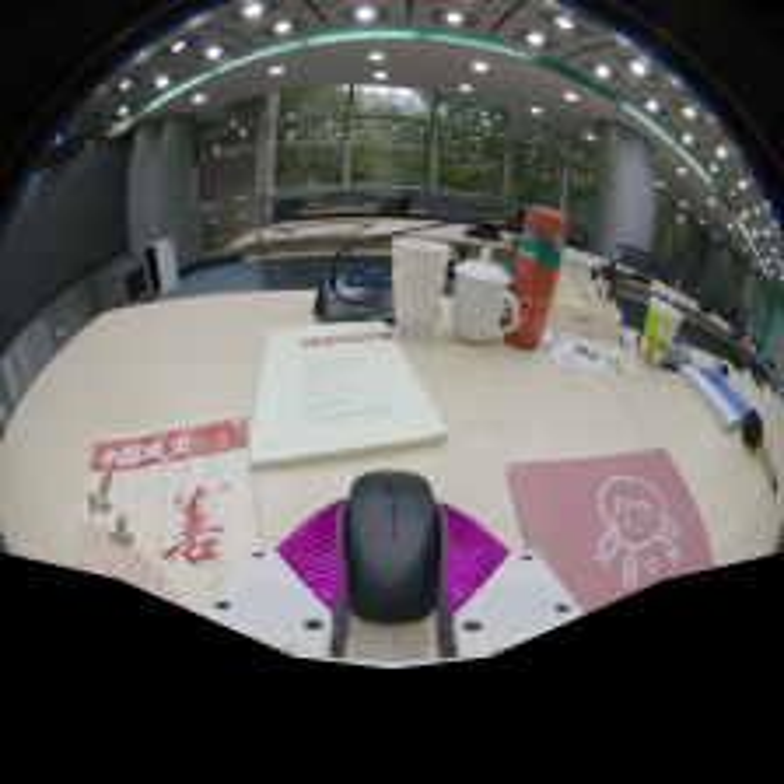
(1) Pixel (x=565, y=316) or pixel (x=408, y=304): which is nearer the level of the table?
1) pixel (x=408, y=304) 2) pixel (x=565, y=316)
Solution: 2
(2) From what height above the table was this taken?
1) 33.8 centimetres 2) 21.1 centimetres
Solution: 2
